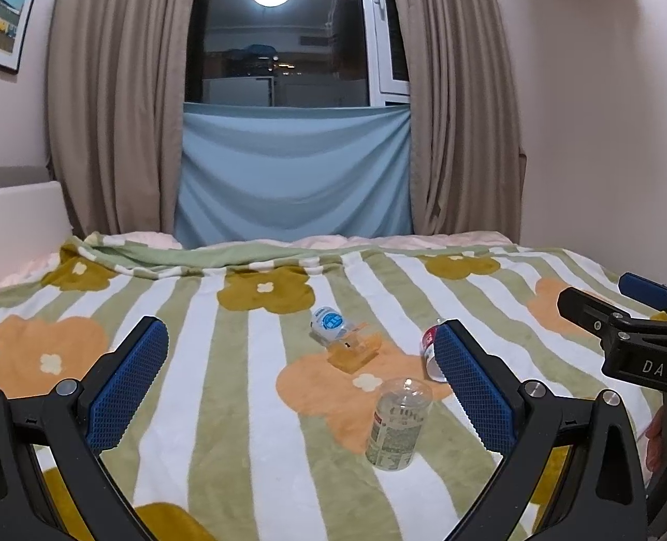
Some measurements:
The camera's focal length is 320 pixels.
Range to the spot at pixel <514, 41>? Measure in m.
Roughly 1.062 m from the viewpoint.
Is the spot at pixel <203, 115> or is the spot at pixel <125, 322> the farther one from the camera?
That would be the spot at pixel <203, 115>.
I'd like to know which is nearer the camera: the spot at pixel <279, 57> or the spot at pixel <320, 434>.
That would be the spot at pixel <320, 434>.
What is the distance between the camera and the spot at pixel <306, 151>? Measure in m.
Around 1.294 m.
In this picture, how far from the camera is the spot at pixel <198, 96>? Measure in m.
It's roughly 1.203 m from the lens.
